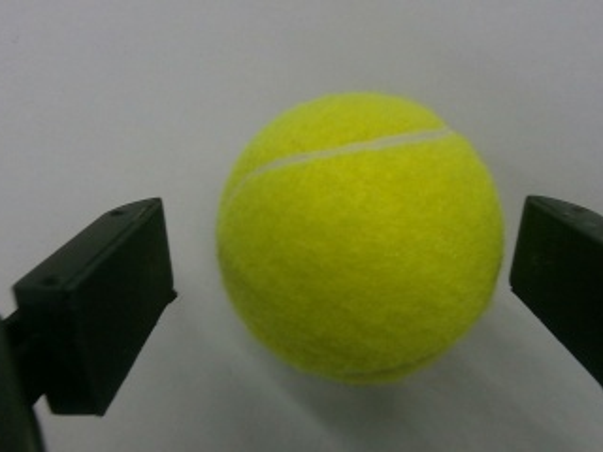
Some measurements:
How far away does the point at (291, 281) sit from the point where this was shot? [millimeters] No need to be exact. Roughly 75 mm
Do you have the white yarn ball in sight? No
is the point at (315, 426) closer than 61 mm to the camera No
